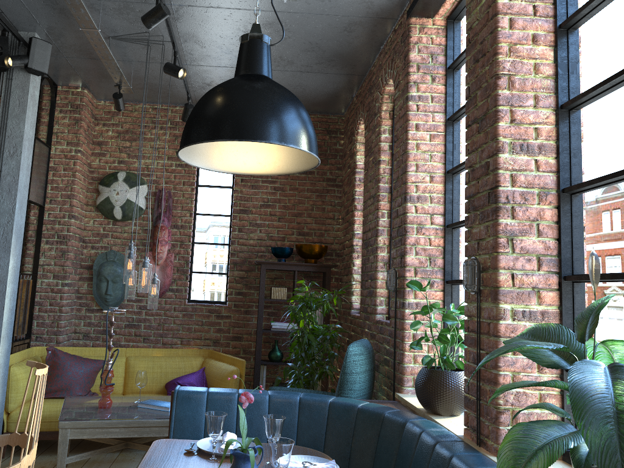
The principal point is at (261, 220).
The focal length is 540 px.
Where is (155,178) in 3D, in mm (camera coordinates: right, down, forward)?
(-1123, -444, 5685)

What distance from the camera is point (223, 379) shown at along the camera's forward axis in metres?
4.78

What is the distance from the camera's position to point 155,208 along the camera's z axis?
5567 mm

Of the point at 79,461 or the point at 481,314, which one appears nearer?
the point at 481,314

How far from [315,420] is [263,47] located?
6.42 ft

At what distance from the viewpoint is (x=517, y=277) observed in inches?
81.8

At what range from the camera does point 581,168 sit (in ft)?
6.75

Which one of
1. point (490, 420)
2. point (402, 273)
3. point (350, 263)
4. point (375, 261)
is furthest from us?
point (350, 263)

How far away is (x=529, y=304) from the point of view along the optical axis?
6.78ft

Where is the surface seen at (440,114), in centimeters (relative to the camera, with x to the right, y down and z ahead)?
(115, -68, 344)

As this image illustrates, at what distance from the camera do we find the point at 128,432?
3.53 meters

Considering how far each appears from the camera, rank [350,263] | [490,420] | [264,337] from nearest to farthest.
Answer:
[490,420], [350,263], [264,337]

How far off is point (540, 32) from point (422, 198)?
131cm

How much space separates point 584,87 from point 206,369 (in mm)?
4014

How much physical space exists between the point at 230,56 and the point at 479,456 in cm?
356

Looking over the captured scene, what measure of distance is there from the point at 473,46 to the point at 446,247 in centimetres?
131

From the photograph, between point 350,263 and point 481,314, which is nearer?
point 481,314

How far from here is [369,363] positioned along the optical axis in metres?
3.39

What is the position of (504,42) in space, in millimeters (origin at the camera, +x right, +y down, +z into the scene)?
(994, -728, 2199)

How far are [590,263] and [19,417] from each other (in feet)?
8.09

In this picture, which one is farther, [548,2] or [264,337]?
[264,337]

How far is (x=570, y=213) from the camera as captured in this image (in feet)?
6.90

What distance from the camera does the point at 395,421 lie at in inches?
102
